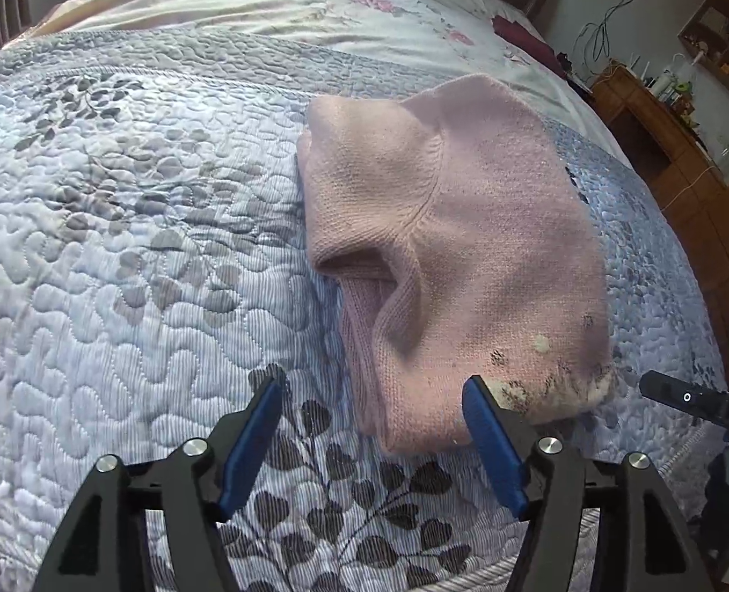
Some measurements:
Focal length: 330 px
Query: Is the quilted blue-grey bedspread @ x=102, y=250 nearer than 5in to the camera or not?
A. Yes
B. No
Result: B.
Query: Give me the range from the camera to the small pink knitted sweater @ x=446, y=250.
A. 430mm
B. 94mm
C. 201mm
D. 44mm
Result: C.
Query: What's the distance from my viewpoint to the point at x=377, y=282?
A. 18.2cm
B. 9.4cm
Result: A.
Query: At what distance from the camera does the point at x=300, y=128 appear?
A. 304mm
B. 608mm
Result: A.
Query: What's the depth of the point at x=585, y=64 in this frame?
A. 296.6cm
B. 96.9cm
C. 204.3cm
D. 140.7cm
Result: D.
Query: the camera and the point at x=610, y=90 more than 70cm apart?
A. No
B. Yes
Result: B.
